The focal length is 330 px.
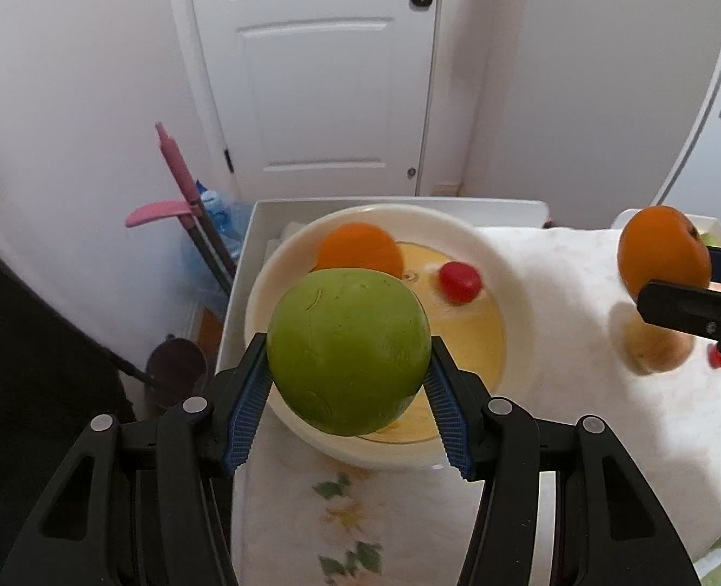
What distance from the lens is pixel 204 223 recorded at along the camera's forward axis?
1.344ft

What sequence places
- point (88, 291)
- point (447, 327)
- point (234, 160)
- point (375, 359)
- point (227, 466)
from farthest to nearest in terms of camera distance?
point (234, 160) > point (88, 291) > point (447, 327) > point (375, 359) > point (227, 466)

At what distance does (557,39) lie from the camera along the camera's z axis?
473 millimetres

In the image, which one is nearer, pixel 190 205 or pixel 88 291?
pixel 190 205

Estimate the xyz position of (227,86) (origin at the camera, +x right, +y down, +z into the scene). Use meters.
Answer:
(-0.442, -0.679, 0.888)

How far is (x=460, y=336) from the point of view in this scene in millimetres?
233

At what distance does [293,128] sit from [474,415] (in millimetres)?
1189

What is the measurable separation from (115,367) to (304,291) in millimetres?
434

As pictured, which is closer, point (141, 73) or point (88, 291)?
point (88, 291)

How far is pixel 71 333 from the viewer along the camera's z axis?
0.938 feet

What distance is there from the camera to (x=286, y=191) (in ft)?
4.307

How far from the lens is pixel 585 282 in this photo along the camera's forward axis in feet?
0.862

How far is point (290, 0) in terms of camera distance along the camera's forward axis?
0.666 meters

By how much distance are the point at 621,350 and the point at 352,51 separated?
1.028 meters

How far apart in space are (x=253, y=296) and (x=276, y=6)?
0.965 meters

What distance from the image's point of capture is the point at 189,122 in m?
0.895

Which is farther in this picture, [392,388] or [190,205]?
[190,205]

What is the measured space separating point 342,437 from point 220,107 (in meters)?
1.158

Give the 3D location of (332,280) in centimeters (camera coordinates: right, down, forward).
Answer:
(-0.8, -0.4, 9.9)

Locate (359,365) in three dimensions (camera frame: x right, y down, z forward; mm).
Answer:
(0, 19, 88)

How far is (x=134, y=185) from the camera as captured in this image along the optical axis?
0.656 m

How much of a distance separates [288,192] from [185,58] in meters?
0.699

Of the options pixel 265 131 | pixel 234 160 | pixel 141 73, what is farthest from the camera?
pixel 234 160
